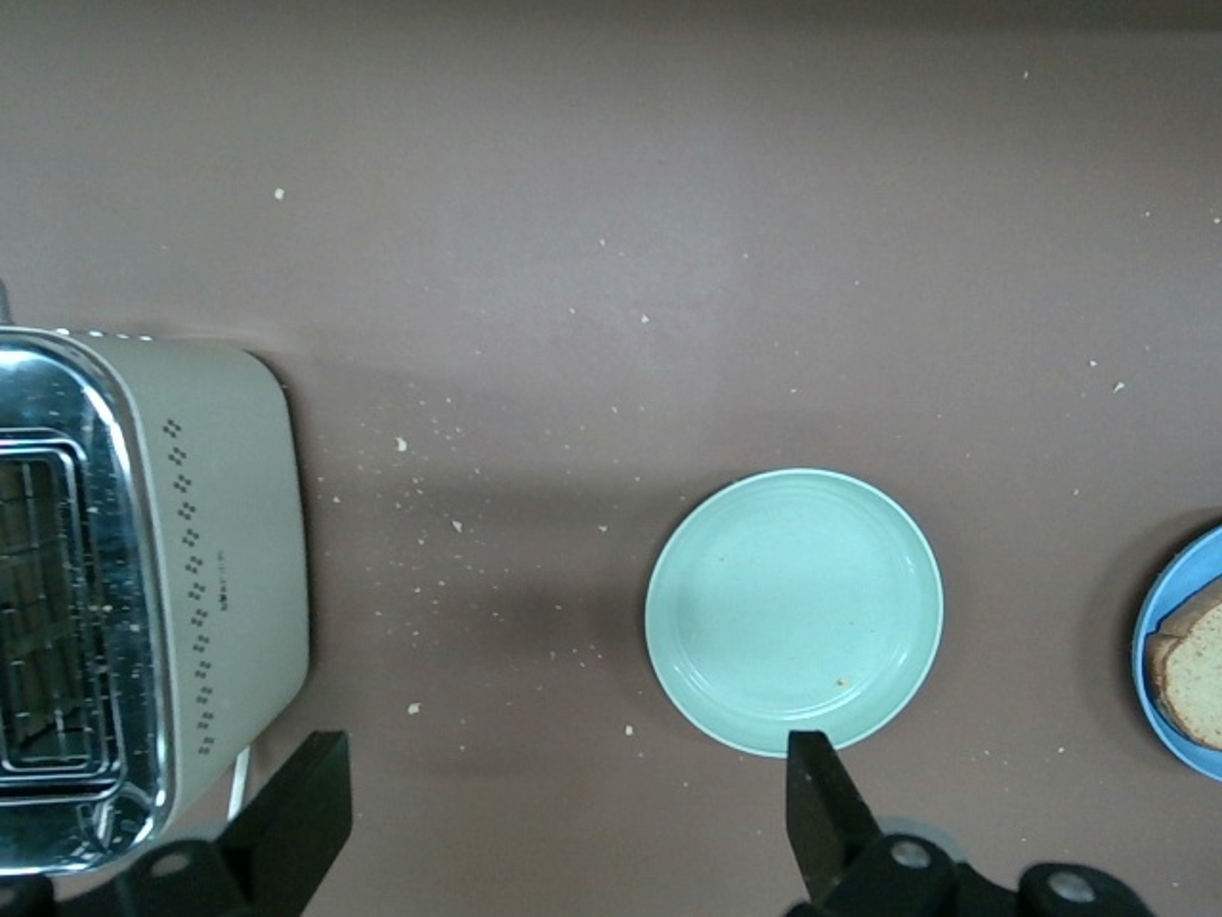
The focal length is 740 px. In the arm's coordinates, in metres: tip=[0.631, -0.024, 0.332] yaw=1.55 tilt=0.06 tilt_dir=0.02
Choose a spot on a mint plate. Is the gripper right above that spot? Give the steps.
Mint plate: pixel (793, 610)
Going straight down, the gripper lands at: (600, 484)
Offset right in the picture ≈ 0.130 m
Offset up in the picture ≈ -0.090 m
Picture right, in the arm's axes = (cos(yaw), sin(yaw)) = (cos(1.55), sin(1.55)) = (0.021, 1.000)
Picture up, in the arm's axes = (-sin(yaw), cos(yaw)) = (-1.000, 0.021)
Move = offset right · picture right + offset up · picture up = 0.130 · (0.021, 1.000) + (-0.090) · (-1.000, 0.021) = (0.093, 0.128) m
Target = tip + move = (0.631, -0.024) + (0.093, 0.128) = (0.724, 0.104) m
Distance to move = √(0.093² + 0.128²) = 0.158 m
Lined up (within 0.02 m)? 0.158 ≥ 0.02, so no
